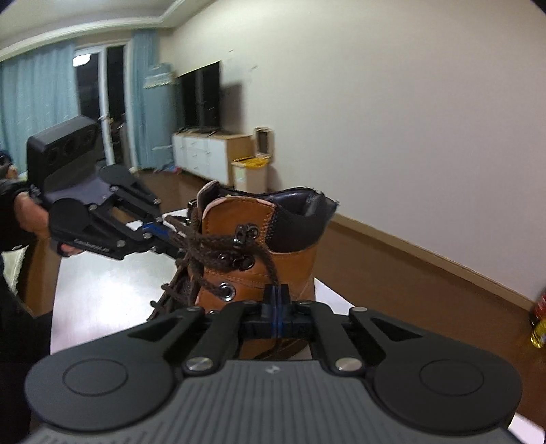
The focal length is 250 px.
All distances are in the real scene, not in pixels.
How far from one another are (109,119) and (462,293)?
506.6 centimetres

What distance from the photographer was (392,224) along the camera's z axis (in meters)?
1.788

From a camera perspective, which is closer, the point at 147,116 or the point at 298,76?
the point at 298,76

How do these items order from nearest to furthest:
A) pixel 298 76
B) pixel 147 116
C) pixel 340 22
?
pixel 340 22
pixel 298 76
pixel 147 116

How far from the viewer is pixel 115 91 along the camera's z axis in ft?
10.394

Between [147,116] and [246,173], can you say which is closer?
[246,173]

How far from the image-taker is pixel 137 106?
3.098 metres

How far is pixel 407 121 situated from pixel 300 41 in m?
1.077

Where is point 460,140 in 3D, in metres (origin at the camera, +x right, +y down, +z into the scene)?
(1.133, -0.584, 1.186)

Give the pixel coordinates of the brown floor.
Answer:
[426, 297]

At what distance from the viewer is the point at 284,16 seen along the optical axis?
156.8 centimetres

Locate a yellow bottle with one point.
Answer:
[539, 328]

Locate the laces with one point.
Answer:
[205,246]

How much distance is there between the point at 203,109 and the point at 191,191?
97.0cm

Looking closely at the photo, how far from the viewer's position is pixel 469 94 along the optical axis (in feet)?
3.302

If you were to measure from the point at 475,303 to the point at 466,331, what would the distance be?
0.985 ft

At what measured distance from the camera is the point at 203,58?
244.8 cm

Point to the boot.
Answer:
(259, 246)

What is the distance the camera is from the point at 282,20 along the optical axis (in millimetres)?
1601

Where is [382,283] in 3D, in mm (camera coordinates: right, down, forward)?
(670, 308, 1495)

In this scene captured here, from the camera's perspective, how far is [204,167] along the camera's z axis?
254.9 centimetres
